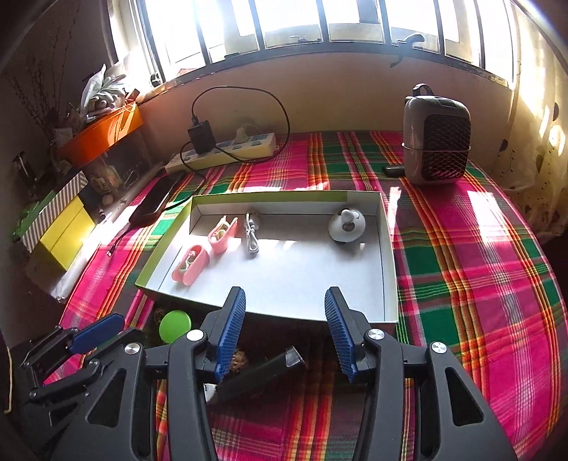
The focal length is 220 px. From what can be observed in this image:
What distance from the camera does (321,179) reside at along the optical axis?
0.320 m

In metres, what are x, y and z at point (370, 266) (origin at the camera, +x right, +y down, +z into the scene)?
(0.084, 0.034, 0.198)

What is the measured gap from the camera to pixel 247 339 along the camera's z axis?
0.552 feet

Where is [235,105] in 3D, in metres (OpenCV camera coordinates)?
(-0.115, -0.304, 0.460)

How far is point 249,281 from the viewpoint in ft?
0.694

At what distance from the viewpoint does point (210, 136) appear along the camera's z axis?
438 mm

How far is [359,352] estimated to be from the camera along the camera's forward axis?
67 millimetres

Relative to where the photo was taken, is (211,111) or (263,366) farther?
(211,111)

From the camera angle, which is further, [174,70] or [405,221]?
[174,70]

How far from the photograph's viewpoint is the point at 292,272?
21.1 cm

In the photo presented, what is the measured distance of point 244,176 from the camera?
36.8 cm

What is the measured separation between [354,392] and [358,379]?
9.3 cm

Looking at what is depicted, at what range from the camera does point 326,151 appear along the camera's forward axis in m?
0.397

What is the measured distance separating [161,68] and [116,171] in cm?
30.3

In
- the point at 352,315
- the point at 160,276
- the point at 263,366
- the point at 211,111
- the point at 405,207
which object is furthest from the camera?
the point at 211,111

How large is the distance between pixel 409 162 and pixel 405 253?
0.143 meters

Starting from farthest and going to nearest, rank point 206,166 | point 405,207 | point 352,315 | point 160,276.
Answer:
point 206,166, point 405,207, point 160,276, point 352,315

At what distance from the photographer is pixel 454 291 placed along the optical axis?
0.510 feet

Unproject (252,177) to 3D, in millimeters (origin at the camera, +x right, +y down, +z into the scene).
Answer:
(-54, -91, 364)

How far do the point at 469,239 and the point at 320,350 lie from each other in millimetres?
217

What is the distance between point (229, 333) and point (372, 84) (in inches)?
20.43

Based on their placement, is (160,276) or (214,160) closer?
(160,276)

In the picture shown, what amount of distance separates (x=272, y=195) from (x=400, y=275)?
0.165 m
